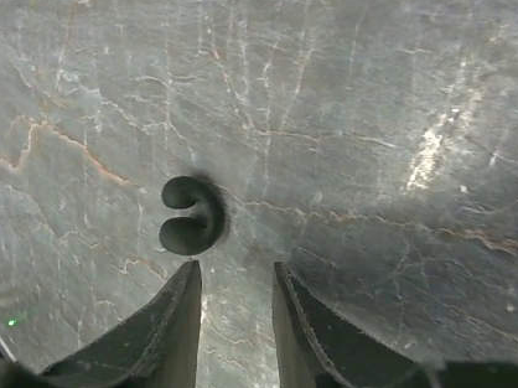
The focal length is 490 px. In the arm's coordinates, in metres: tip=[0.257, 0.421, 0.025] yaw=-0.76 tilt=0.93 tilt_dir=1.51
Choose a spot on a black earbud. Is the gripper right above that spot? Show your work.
Black earbud: at (187, 236)
Where the gripper would land: (262, 263)
Error right in the picture ≈ -0.025 m
Error up in the picture ≈ 0.008 m
Picture right, in the arm's axes = (cos(yaw), sin(yaw)) = (cos(-0.76), sin(-0.76)) = (0.725, -0.689)
Picture up, in the arm's axes = (-sin(yaw), cos(yaw)) = (0.689, 0.725)
Move = error right * picture right + error up * picture up = -0.025 * (0.725, -0.689) + 0.008 * (0.689, 0.725) = (-0.013, 0.023) m
Target = tip + move = (0.257, 0.421) + (-0.013, 0.023) = (0.244, 0.444) m
Length of the move = sqrt((-0.013)^2 + 0.023^2) = 0.026 m
Lined up (within 0.02 m)? 0.026 >= 0.02, so no
